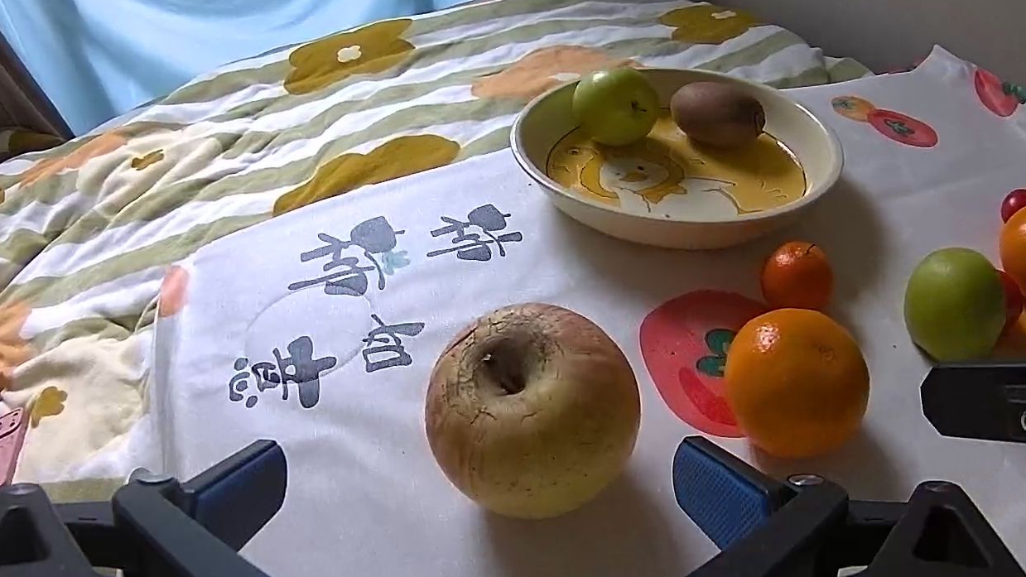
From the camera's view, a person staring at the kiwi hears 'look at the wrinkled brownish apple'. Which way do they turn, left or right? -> left
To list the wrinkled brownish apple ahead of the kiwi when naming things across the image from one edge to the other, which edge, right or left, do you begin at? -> left
